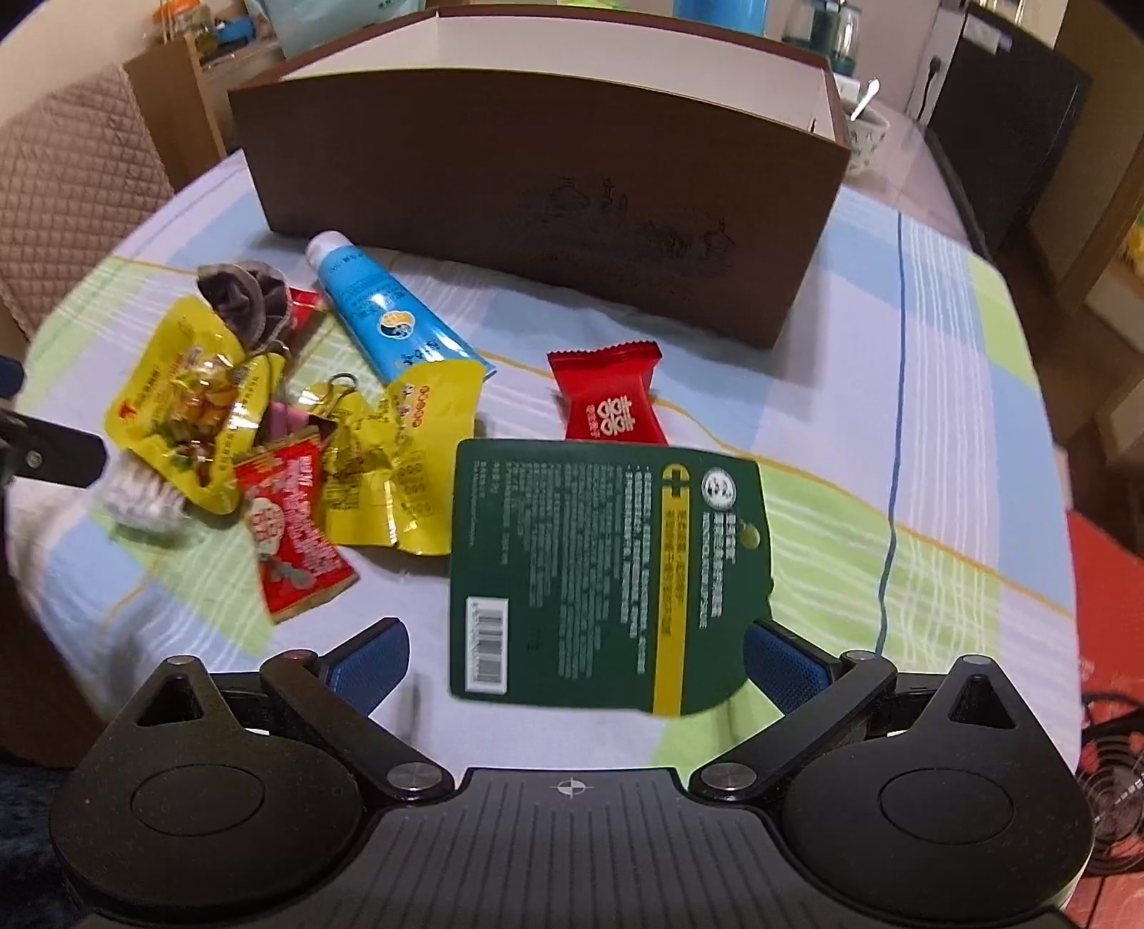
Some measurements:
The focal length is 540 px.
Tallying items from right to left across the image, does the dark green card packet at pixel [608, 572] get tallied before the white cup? no
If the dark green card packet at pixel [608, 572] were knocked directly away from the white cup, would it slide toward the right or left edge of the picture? left
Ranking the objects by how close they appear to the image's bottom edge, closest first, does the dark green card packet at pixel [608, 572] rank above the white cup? yes
